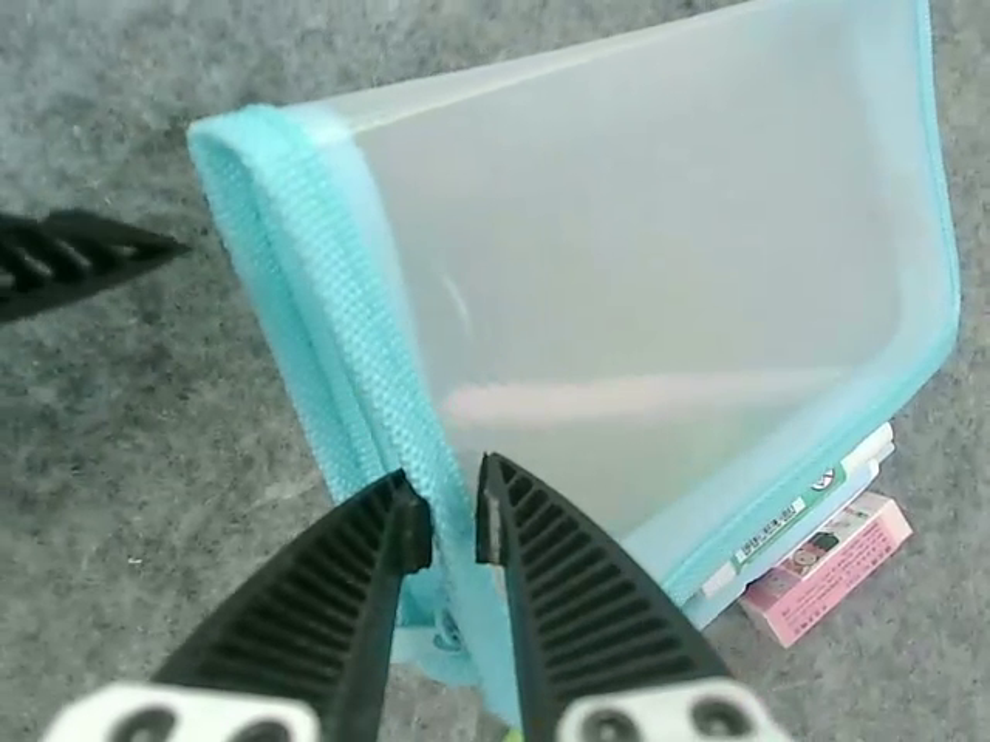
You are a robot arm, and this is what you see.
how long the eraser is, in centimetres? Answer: I'd put the eraser at 6.1 centimeters.
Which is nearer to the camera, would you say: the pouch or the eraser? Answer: Looks like the pouch.
